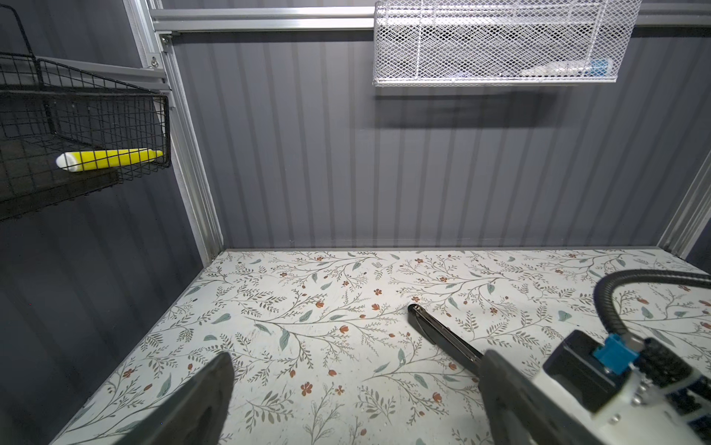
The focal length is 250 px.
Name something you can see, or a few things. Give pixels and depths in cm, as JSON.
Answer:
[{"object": "yellow tube", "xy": [111, 158], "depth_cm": 25.8}]

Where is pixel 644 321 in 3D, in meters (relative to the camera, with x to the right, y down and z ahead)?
(0.495, 0.159, 0.427)

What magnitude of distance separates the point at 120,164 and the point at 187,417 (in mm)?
307

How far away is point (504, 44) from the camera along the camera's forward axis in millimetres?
400

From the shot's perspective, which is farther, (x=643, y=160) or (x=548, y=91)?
(x=643, y=160)

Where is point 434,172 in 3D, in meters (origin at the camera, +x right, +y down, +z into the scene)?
(0.189, -0.111, 0.599)

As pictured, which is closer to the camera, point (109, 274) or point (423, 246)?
point (109, 274)

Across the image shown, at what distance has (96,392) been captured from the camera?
33.9cm

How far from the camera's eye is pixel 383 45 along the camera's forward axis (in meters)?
0.396

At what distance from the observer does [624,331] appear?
153 mm

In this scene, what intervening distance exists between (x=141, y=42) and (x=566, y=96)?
2.798 ft

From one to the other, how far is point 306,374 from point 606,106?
2.509ft

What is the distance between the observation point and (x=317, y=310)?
0.463 meters

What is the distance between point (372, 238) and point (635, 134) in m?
0.630

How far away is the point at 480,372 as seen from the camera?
94mm

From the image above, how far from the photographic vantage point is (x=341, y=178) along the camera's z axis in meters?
0.610

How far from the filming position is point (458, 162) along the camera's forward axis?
58.8 cm

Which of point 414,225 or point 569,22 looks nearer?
point 569,22
